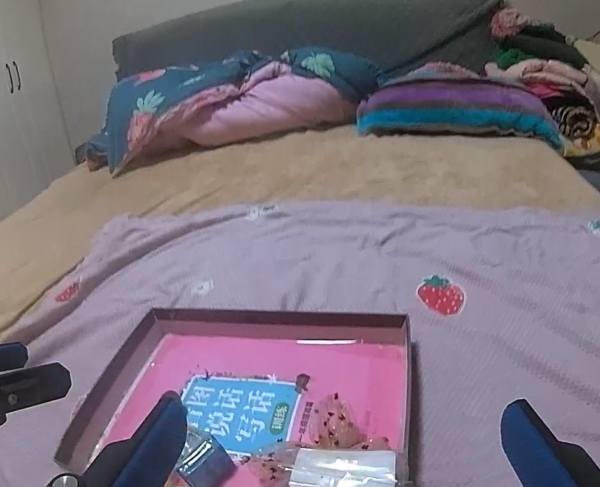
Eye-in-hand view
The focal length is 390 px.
farther one between the spot at (412, 61) and the spot at (370, 394) = The spot at (412, 61).
depth at the spot at (75, 181) = 1.4 metres.
the spot at (76, 182) depth estimate = 1.4 metres.
Euclidean the spot at (75, 181)–the spot at (370, 394) = 1.5 metres.
measured distance the spot at (412, 61) to the spot at (115, 88) = 1.4 metres.
the spot at (570, 189) ↔ the spot at (424, 92) distance = 0.6 metres.
distance camera to the spot at (424, 92) = 1.1 metres.
